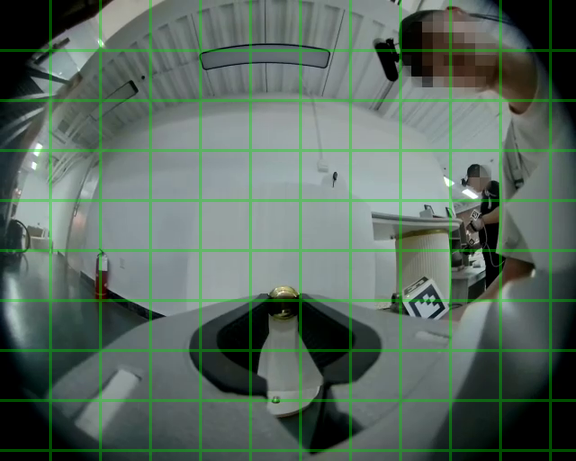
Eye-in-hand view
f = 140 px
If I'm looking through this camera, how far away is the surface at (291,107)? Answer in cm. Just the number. 124.4
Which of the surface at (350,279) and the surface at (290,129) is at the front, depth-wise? surface at (350,279)
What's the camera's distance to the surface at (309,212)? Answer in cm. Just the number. 13.4
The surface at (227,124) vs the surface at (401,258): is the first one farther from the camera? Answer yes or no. yes
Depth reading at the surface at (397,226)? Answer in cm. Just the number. 42.0
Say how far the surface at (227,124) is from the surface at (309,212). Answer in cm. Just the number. 157.8
